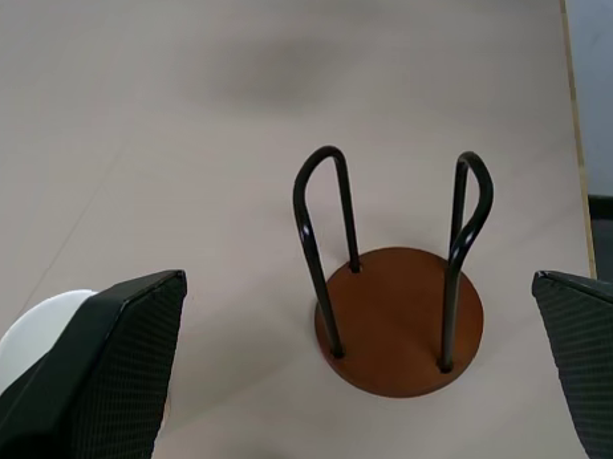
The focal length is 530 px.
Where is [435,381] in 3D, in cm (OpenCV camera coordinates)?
(7.5, 8.8, 30.0)

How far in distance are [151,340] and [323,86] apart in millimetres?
435

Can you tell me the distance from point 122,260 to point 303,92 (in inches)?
8.81

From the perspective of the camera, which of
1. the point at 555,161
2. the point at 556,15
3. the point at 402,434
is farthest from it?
the point at 556,15

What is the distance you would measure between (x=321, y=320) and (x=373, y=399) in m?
0.06

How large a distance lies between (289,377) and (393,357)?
0.213 feet

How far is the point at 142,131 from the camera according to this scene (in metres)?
0.50

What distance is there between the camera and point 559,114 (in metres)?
0.42

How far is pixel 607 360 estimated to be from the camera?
79 millimetres

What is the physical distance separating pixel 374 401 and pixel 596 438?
23.2cm

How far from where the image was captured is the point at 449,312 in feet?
0.83

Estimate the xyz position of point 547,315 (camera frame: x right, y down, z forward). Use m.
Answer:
(0.046, 0.016, 0.099)

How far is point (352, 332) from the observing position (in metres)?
0.33

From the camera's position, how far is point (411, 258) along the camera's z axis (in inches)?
13.90

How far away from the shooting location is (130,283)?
0.298 feet

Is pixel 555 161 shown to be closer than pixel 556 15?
Yes

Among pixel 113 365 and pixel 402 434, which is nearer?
pixel 113 365

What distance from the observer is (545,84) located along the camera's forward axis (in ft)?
1.46

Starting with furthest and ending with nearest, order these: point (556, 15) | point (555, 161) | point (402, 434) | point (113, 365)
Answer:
point (556, 15), point (555, 161), point (402, 434), point (113, 365)

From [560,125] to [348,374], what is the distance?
26.4 cm

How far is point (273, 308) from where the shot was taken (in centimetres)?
35.4

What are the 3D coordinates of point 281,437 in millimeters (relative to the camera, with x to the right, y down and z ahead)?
(-14, 121, 299)
